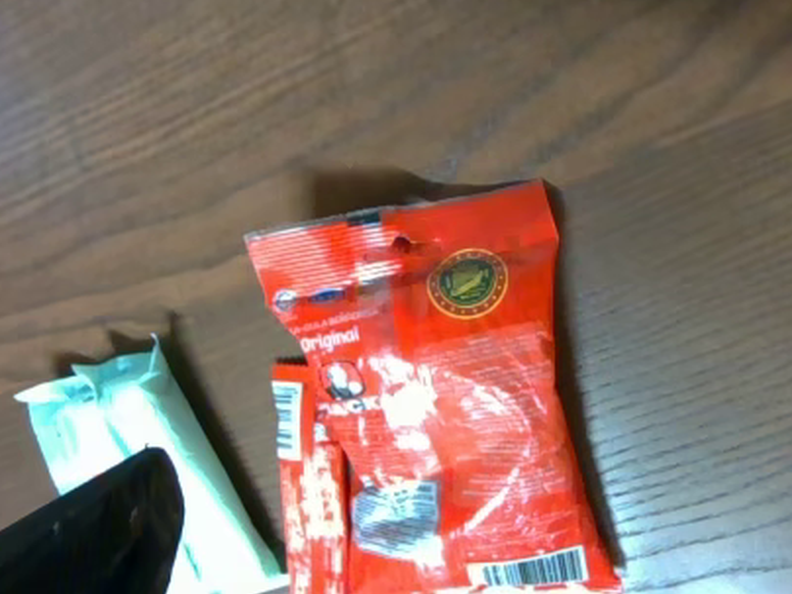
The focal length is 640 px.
Q1. sideways move needed to align with the red pouch at (312, 457)? Reply in plain English.
A1. It comes to 7.3 cm left.

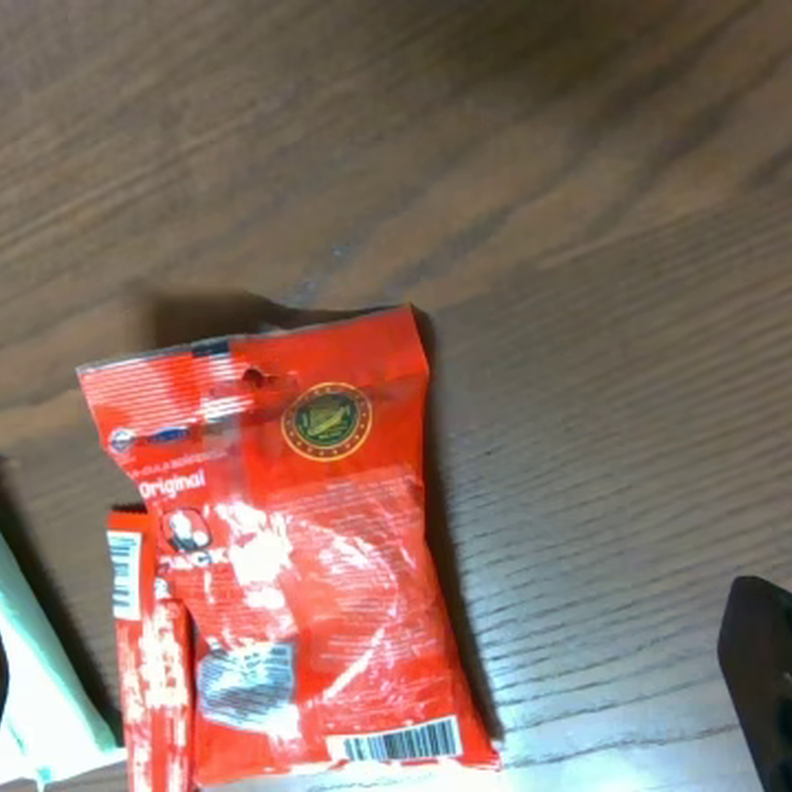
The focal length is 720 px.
Q2. sideways move needed to align with the red pouch at (152, 617)? Reply in plain English.
A2. It comes to 7.3 cm left.

